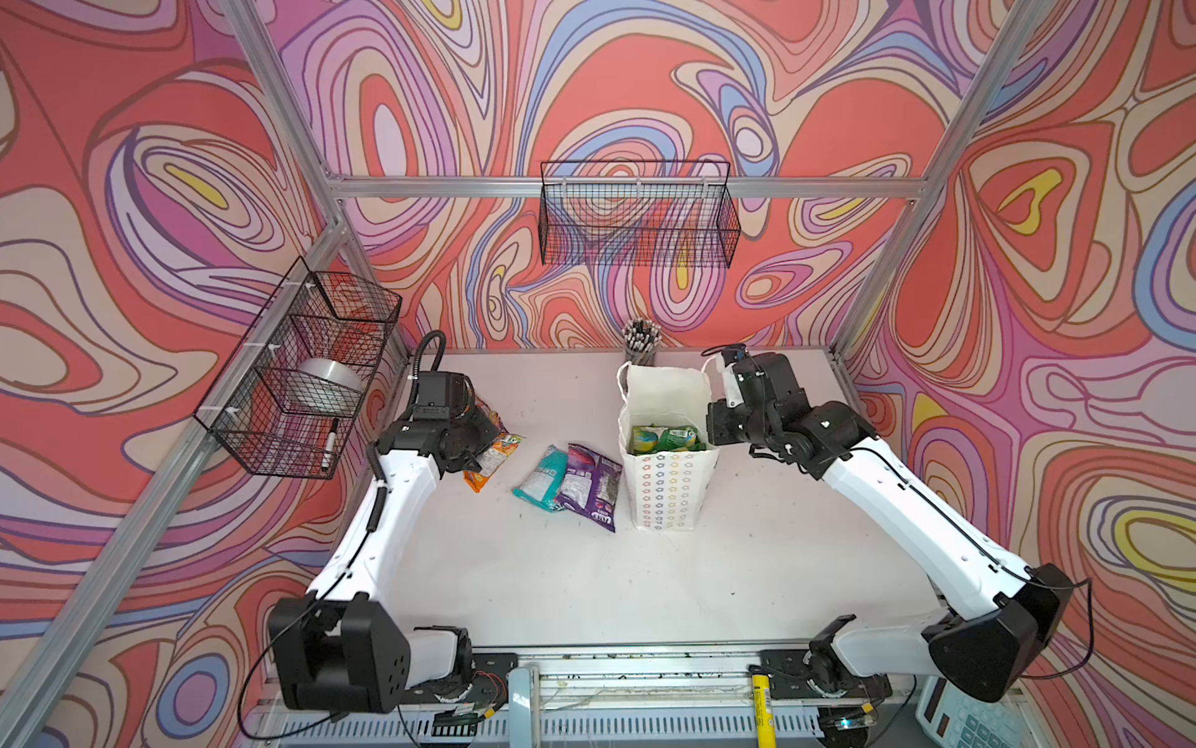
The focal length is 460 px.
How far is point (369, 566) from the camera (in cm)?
43.2
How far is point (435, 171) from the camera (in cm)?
91.9
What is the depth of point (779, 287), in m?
1.146
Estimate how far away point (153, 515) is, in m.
0.535
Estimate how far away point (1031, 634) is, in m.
0.384
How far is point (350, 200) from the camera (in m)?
0.947
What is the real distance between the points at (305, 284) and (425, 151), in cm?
34.3
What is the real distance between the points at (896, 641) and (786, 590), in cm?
31.7
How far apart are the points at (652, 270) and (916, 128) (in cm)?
56.7
